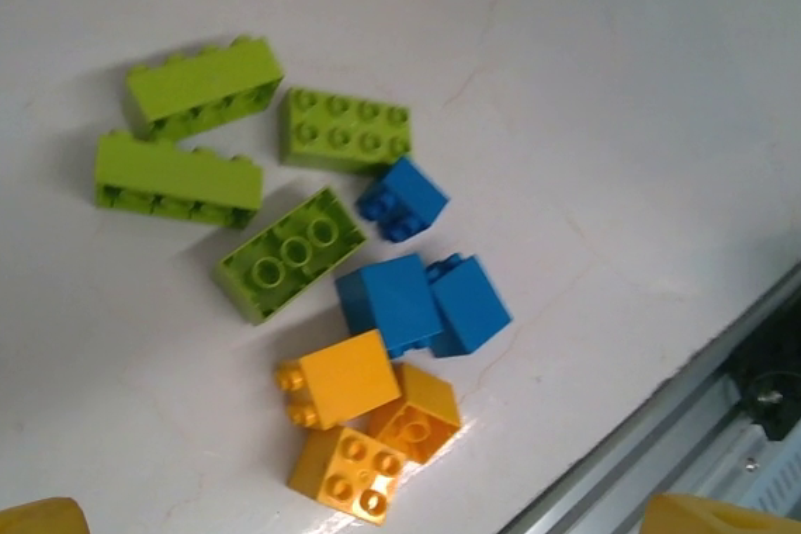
Moving the green brick at (186,96) over to the small blue brick at (404,201) requires a horizontal shift in the frame to the right.
Carrying the small blue brick at (404,201) to the long green lego at (283,260) means a horizontal move to the left in the frame.
